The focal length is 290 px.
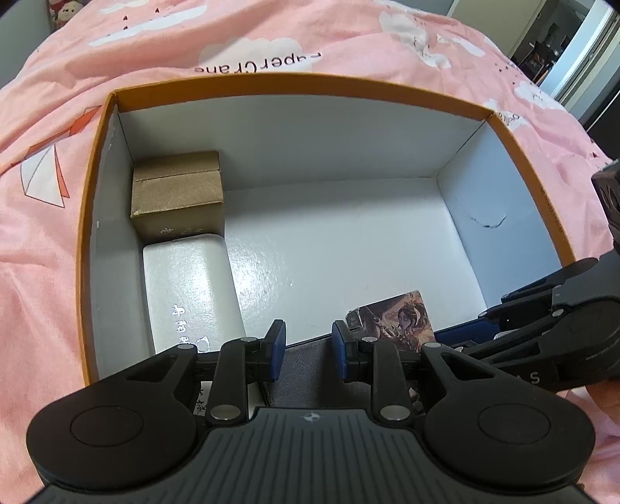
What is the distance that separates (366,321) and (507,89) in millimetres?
818

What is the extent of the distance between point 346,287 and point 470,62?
844 millimetres

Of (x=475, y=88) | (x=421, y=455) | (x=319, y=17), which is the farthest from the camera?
(x=475, y=88)

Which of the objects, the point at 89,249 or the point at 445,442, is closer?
the point at 445,442

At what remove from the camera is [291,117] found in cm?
17.3

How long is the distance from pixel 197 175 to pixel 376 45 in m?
0.36

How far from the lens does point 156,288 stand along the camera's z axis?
0.16 meters

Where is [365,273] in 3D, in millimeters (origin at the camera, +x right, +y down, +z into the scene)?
(44, 12, 230)

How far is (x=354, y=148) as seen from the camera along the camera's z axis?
220 millimetres

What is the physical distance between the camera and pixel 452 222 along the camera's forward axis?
0.28m

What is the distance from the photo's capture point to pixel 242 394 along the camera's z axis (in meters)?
0.07

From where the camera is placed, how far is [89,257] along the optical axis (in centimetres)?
8.4

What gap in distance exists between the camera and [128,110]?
12.3 cm

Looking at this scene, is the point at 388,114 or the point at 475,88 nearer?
the point at 388,114

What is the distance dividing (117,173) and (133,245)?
0.04 meters

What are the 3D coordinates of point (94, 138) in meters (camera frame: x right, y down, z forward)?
(-0.100, -0.056, 0.097)

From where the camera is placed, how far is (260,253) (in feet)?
0.70

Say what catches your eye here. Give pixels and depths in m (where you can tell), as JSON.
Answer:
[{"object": "orange-rimmed cardboard box", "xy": [294, 79], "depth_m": 0.146}, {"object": "gold box", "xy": [178, 193], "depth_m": 0.157}, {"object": "grey box", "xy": [305, 360], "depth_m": 0.161}, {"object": "white box", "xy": [190, 291], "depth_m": 0.164}, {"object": "pink bedspread", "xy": [58, 271]}]
